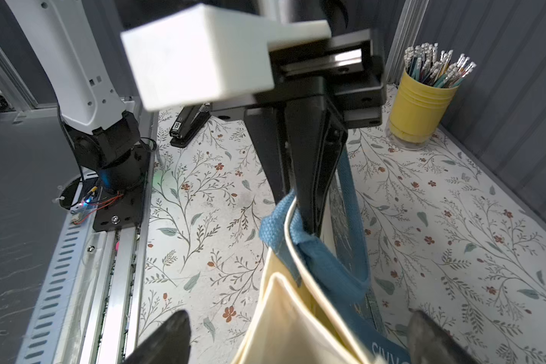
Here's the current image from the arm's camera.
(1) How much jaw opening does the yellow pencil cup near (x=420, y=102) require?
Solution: 10.3 cm
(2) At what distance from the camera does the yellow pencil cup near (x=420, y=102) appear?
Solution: 52.9 cm
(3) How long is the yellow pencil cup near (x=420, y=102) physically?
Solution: 14.4 cm
